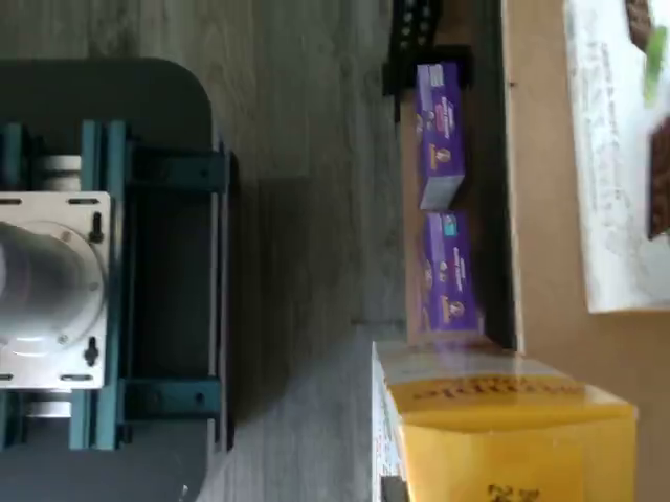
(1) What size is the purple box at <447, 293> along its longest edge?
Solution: roughly 13.7 cm
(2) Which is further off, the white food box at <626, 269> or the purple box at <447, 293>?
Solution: the purple box
